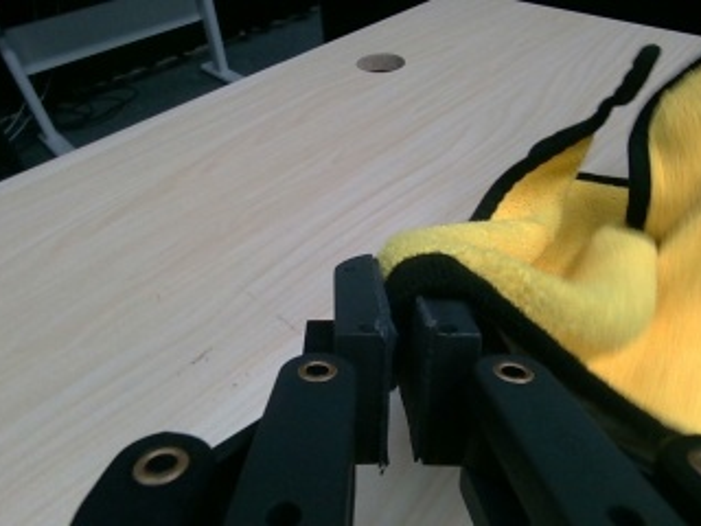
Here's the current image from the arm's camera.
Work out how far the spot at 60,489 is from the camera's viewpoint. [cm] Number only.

19.6

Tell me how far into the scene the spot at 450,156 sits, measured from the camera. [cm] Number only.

35.8

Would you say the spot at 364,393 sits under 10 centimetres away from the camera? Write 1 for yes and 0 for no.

1

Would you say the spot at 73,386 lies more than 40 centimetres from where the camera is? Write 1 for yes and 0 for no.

0

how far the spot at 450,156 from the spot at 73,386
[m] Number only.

0.284

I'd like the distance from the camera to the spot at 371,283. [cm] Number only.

10.4

